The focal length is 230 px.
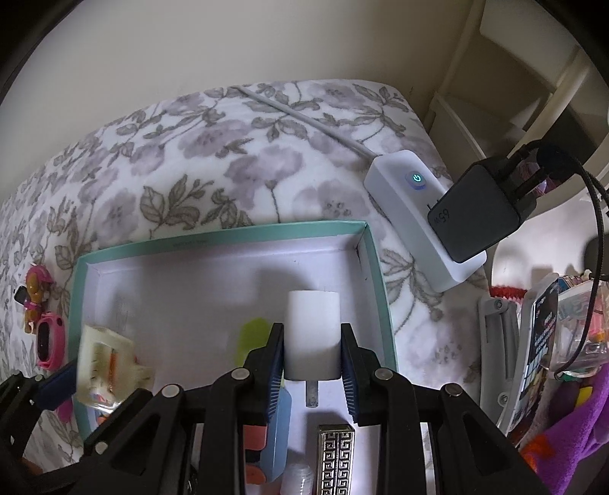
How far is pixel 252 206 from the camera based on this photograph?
0.173 meters

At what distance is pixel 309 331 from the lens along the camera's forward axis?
0.099m

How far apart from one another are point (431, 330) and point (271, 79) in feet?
1.179

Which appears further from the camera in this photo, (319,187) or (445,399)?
(319,187)

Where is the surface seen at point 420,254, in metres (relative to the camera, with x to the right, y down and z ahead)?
(0.082, -0.010, 0.157)

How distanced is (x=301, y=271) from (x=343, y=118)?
185mm

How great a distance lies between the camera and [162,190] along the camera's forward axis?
176mm

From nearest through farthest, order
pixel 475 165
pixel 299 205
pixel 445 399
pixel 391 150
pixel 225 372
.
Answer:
pixel 445 399 → pixel 475 165 → pixel 225 372 → pixel 299 205 → pixel 391 150

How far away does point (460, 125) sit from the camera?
9.30 inches

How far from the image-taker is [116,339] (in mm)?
99

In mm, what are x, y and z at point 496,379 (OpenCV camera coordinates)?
(152, 90, 128)

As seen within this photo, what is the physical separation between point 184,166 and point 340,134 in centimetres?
15.4

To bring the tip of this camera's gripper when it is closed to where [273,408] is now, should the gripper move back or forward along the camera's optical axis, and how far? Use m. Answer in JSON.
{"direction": "back", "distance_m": 0.057}

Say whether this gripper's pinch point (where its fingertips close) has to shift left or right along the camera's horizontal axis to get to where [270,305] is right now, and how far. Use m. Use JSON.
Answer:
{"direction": "left", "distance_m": 0.025}

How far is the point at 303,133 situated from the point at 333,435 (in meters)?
0.247

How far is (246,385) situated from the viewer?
0.073 metres

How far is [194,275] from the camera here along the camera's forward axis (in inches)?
5.84

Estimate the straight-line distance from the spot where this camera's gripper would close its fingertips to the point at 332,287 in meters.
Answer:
0.035

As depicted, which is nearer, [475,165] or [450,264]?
[475,165]

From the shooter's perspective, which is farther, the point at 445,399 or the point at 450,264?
the point at 450,264

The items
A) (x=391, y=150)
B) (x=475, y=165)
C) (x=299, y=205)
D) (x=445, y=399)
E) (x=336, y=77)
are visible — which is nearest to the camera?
(x=445, y=399)

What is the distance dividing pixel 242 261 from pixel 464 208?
0.142 meters

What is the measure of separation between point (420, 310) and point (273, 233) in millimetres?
114

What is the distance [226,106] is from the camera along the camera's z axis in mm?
219

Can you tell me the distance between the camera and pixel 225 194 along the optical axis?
6.93 inches

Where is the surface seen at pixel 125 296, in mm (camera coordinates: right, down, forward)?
(-141, 22, 140)

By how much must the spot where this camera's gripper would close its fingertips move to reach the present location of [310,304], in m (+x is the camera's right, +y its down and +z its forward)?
(0.000, -0.020, -0.024)
